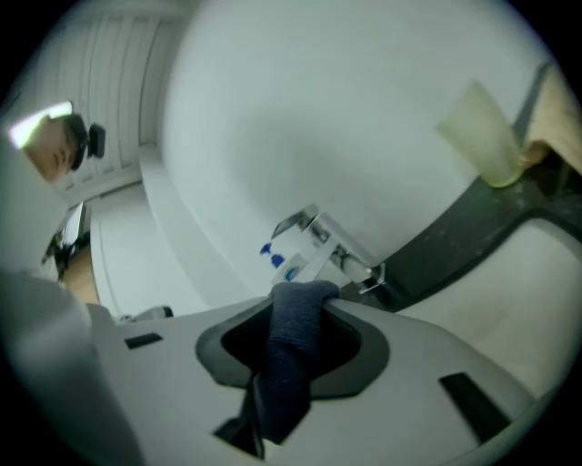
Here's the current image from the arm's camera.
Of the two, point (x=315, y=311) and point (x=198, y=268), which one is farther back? point (x=198, y=268)
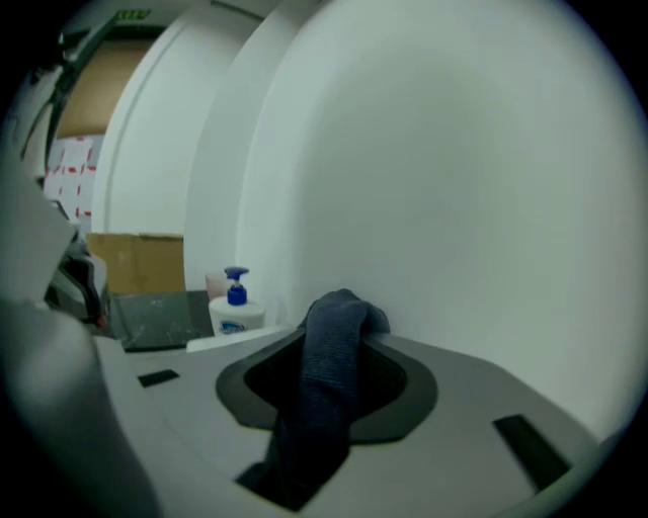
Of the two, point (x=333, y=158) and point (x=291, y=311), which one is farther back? point (x=291, y=311)
